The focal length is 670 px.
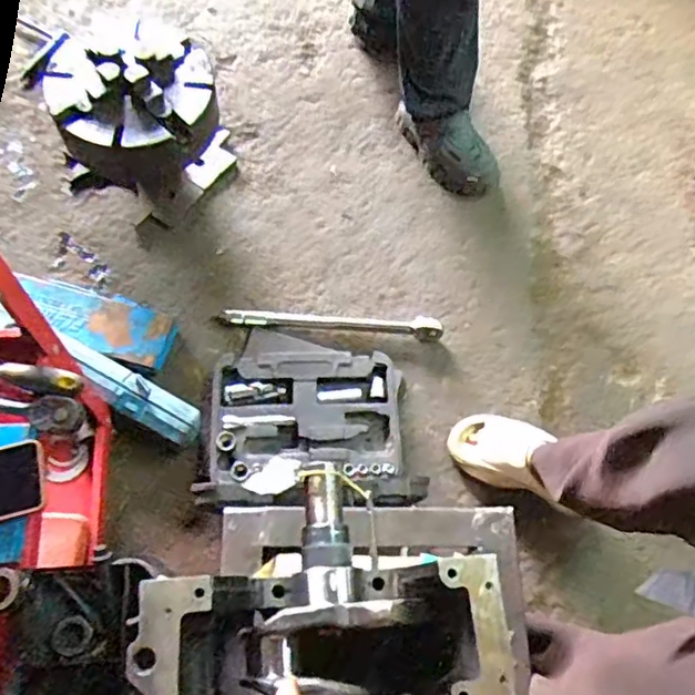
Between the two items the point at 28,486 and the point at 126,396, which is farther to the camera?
the point at 126,396

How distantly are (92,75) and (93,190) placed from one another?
0.876 feet

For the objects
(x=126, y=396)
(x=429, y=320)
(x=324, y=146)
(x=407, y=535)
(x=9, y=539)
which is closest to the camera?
(x=9, y=539)

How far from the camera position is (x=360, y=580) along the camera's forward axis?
1.980 feet

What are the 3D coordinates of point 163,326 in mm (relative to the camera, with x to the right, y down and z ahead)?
(-344, -39, 1263)

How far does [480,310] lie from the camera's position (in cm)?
136.9

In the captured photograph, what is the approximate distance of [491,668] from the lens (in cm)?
51.8

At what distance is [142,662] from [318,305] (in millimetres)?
895

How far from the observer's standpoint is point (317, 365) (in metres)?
1.246

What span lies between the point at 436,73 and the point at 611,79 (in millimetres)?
545

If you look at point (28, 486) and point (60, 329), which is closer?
point (28, 486)

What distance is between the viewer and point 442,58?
1390mm

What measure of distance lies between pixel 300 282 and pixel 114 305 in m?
0.360

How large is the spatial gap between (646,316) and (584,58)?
719 mm

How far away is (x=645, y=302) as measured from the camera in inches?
55.86

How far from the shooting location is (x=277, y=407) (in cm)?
120.5

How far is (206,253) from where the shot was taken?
1.370 meters

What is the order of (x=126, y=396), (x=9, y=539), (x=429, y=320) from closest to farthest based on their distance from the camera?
1. (x=9, y=539)
2. (x=126, y=396)
3. (x=429, y=320)

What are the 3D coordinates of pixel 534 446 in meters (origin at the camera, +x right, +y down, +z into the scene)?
(0.325, 0.171, 1.167)

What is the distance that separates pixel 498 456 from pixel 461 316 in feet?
1.020

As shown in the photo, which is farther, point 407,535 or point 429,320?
point 429,320

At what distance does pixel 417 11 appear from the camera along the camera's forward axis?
4.317ft

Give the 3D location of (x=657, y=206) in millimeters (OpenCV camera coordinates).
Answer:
(701, -318, 1516)
